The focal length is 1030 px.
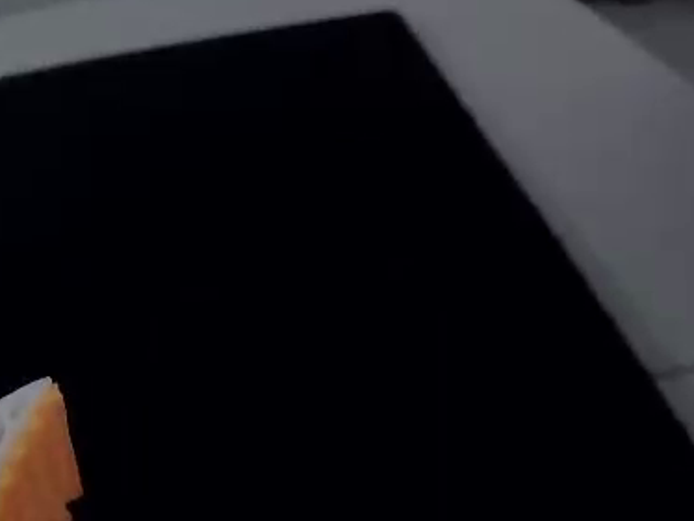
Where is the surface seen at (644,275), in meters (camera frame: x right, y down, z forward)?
(0.151, 0.008, 0.506)

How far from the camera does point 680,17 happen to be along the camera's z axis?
3052 mm

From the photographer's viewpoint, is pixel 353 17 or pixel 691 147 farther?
pixel 353 17

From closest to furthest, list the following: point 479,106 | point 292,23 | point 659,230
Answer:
point 659,230
point 479,106
point 292,23

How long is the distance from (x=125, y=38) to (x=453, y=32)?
311 mm

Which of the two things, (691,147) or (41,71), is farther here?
(41,71)

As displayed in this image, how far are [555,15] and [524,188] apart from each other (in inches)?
13.15

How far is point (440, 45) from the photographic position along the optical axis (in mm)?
821

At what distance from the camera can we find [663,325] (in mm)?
468

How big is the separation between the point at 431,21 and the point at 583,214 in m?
0.369

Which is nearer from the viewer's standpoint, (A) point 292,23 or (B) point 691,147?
(B) point 691,147

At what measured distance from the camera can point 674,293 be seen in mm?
488

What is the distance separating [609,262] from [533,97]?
0.227 m

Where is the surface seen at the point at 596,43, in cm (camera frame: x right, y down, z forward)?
(20.1, -17.7, 80.3)

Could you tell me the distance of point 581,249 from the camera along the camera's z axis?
53.3 centimetres

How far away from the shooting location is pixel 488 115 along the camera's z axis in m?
0.690

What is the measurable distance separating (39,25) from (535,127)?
0.585 metres

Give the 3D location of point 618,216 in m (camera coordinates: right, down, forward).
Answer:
(0.151, -0.025, 0.560)

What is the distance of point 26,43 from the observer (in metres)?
0.952

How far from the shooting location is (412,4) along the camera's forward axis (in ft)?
3.041

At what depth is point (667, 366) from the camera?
1.448ft

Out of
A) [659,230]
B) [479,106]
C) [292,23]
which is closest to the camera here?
[659,230]

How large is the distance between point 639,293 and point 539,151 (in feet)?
0.564
